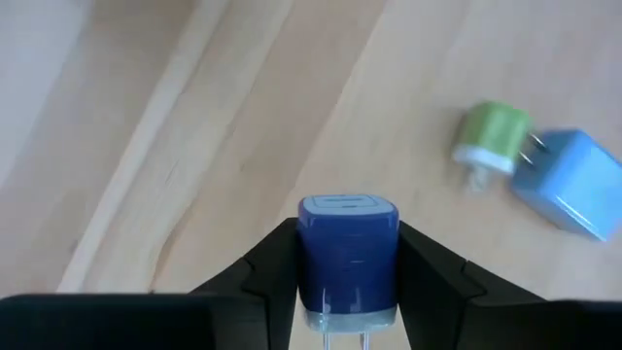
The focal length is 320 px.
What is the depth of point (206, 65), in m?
0.177
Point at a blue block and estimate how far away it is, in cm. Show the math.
Position in the image: (569, 186)
Edge pixels: (550, 220), (603, 149)
Size in pixels = √((603 - 550)² + (220 - 149)²) = 89 px
Physical size ≈ 5.0 cm
Distance from the camera = focal length · physical size / size in pixels = 320 · 5.0 / 89 = 18.0 cm
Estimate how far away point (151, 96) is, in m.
0.175
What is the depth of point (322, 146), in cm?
18.8
